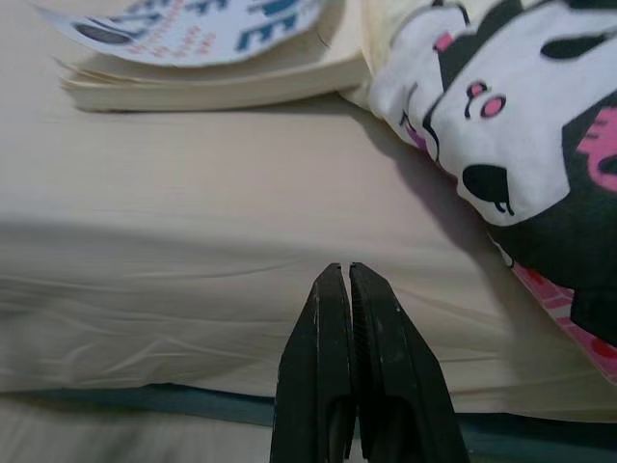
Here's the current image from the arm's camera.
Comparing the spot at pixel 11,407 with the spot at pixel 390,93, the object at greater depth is the spot at pixel 11,407.
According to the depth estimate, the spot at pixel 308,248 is 21.7 cm from the camera.
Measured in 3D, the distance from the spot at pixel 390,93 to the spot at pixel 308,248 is 9.9 cm.
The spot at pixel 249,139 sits 24.8 cm from the camera.
